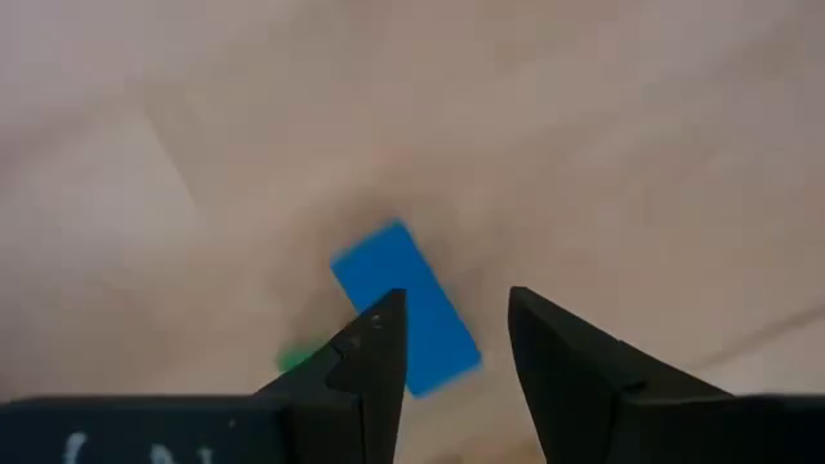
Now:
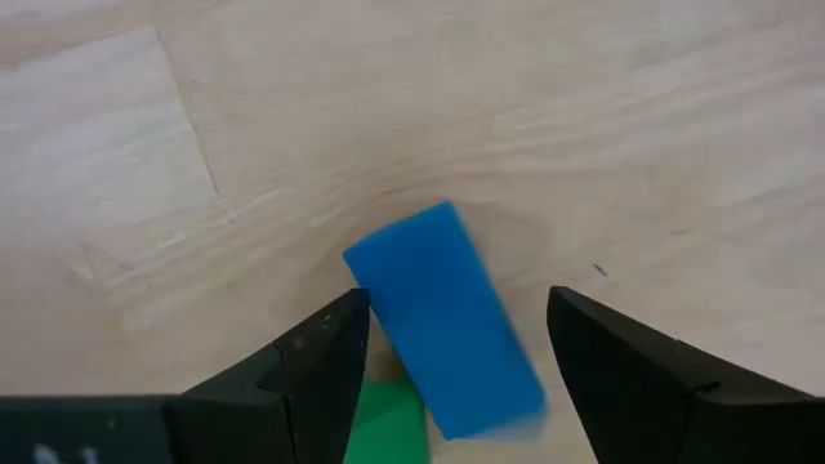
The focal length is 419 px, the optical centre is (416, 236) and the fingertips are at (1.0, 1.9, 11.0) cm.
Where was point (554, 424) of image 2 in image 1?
[488, 377]
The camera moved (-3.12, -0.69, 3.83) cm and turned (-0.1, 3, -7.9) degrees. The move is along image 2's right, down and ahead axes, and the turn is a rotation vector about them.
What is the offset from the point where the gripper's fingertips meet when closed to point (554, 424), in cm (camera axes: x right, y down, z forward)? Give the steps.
Same point in image 1: (488, 377)
Lens distortion: small
With the camera's turn undone = (488, 377) rotated by (0.1, -3, 7.9) degrees = (446, 382)
Disparity in x = 446 - 554 = -108 px
Pixels from centre = 446 - 416 = 30 px
Depth = (focal length * move right - pixels from centre * move ahead) / disparity = (419 * (-3.12) - 30 * 3.83) / (-108) = (-1307.28 - 114.9) / (-108) = -1422.18 / (-108) = 13.2 cm
Right of the camera ≈ 4.4 cm
Down from the camera ≈ 6.0 cm
From the fingertips = (right, down, depth) - fingertips = (4.4, 6.0, 13.2) - (1.0, 1.9, 11.0) = (3.4, 4.1, 2.2) cm
Between the fingers? no
